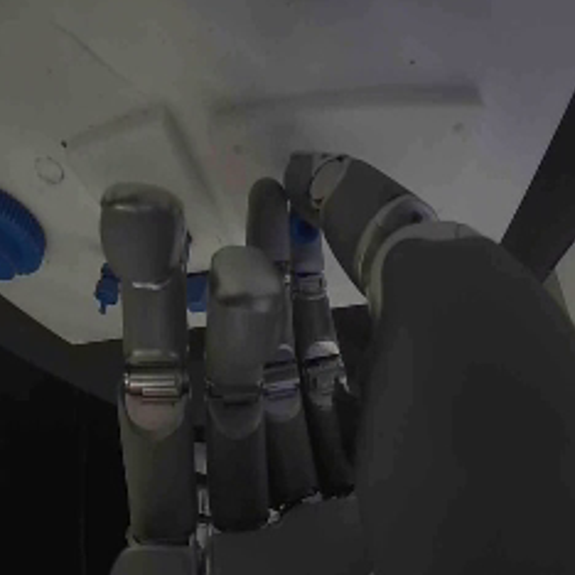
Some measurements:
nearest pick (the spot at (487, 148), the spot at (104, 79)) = The spot at (104, 79)
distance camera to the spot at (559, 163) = 13.7 centimeters
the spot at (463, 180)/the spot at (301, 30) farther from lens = The spot at (463, 180)
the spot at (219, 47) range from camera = 10.5 centimeters
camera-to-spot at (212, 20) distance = 9.7 centimeters
